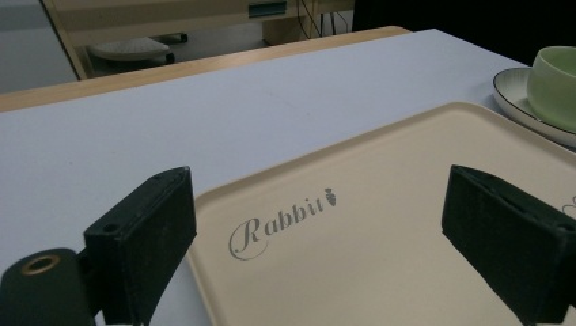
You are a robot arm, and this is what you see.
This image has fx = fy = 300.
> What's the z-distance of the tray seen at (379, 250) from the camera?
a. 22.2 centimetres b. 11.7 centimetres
a
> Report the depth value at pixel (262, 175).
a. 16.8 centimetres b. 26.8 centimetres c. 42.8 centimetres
b
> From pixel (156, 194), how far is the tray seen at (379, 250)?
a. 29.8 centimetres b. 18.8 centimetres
b
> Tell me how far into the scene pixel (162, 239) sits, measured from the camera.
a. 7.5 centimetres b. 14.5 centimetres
a
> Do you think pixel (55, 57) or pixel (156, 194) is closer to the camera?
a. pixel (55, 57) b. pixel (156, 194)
b
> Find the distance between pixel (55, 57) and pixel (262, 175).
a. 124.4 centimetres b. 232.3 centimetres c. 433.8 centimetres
a
